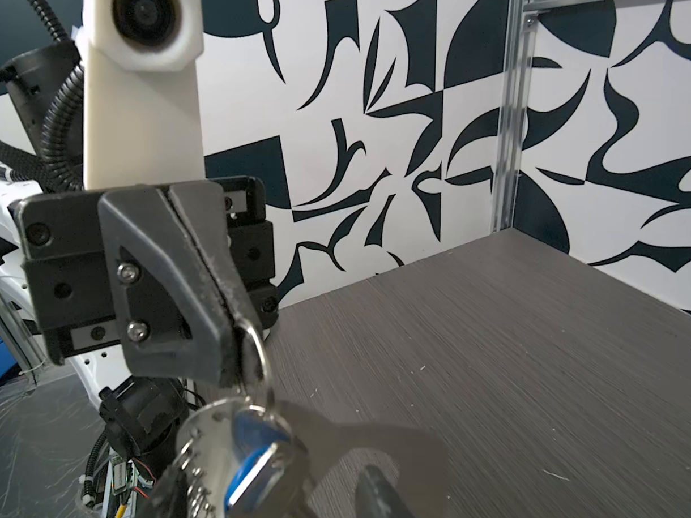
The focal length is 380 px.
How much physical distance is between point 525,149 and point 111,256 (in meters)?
0.884

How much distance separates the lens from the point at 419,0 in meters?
0.689

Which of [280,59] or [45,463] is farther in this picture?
[280,59]

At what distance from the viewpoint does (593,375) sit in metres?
0.562

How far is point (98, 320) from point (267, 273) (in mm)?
77

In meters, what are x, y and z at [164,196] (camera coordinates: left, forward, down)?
(0.066, 0.128, -0.021)

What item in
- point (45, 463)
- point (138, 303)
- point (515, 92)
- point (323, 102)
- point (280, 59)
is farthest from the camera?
point (515, 92)

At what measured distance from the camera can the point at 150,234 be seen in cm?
11.0

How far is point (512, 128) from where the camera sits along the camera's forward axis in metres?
0.853

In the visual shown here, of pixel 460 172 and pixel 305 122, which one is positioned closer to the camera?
pixel 305 122

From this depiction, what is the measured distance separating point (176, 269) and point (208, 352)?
0.026 meters

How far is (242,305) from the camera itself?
0.314 ft

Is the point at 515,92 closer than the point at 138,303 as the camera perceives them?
No

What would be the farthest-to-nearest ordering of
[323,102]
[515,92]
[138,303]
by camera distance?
[515,92] → [323,102] → [138,303]

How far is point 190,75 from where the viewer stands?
0.138 meters

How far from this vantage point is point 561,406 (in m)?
0.524

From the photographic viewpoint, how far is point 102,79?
0.395 feet

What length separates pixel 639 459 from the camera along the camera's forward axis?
46.5 cm

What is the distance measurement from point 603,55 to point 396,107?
310mm

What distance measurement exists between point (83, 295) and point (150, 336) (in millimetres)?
33

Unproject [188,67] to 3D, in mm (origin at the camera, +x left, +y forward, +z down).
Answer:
(59, 136, -68)

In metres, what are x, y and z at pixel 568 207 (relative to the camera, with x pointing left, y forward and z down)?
(-0.408, 0.813, -0.090)

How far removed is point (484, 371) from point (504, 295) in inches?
7.01
